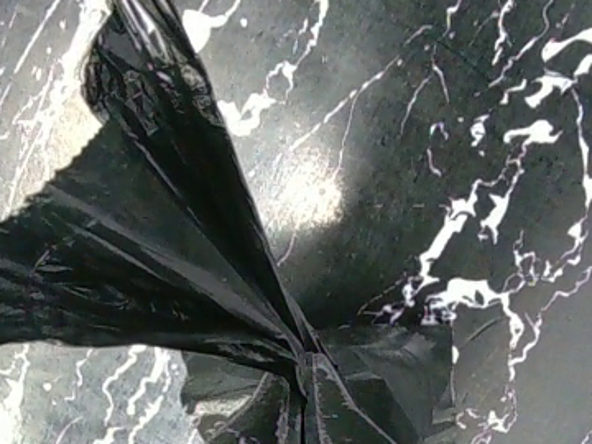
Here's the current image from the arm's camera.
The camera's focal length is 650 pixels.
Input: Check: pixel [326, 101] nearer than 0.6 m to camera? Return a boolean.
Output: true
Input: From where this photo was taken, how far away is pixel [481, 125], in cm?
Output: 28.9 cm
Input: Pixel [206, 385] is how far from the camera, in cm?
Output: 32.7 cm
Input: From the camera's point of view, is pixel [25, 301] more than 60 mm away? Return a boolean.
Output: true
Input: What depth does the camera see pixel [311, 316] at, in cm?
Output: 31.5 cm
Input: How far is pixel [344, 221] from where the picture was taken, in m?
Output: 0.305 m
